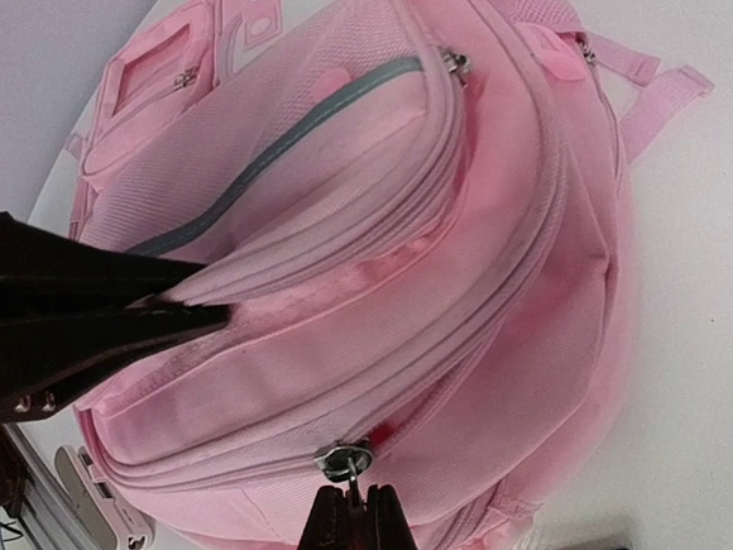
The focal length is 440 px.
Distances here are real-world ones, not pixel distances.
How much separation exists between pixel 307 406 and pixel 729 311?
0.732 feet

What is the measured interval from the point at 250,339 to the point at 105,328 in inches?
1.56

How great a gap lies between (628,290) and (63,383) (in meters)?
0.25

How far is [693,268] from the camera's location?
0.19 meters

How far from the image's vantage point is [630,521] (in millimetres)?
167

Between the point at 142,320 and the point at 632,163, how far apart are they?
0.26 metres

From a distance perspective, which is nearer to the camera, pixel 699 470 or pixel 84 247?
pixel 84 247

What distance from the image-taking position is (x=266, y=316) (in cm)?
11.4

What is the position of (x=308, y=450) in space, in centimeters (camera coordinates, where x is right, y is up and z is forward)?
(-1.4, -4.3, 10.0)

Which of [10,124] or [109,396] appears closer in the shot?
[109,396]

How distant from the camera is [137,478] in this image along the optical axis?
0.12 metres

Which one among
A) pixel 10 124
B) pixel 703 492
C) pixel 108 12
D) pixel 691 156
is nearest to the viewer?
pixel 703 492

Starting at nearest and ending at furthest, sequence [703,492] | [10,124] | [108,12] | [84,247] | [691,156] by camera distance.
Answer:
[84,247] < [703,492] < [691,156] < [10,124] < [108,12]

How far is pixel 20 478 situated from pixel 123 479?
0.36 meters

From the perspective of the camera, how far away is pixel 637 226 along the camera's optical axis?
0.21 metres

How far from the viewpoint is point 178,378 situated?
122 mm

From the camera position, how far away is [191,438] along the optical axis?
11.4 cm

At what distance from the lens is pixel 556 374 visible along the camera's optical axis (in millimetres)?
124

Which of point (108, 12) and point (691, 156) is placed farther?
point (108, 12)

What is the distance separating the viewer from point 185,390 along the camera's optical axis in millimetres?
120

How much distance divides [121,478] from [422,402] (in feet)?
0.36

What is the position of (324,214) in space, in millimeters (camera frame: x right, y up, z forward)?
(-11, 15, 108)

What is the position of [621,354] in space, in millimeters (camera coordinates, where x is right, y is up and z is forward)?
(130, -40, 194)
